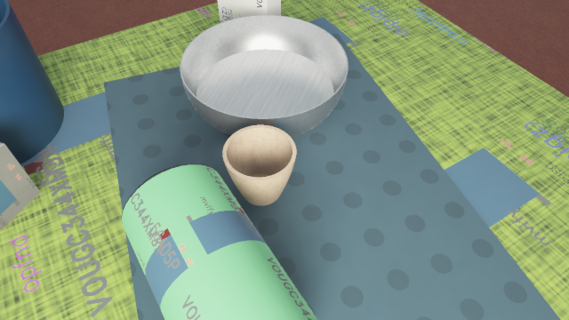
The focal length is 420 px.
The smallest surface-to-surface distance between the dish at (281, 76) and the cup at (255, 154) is 12 mm.
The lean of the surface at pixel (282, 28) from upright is 6°.
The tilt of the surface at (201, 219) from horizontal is 8°.
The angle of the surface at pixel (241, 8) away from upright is 0°.
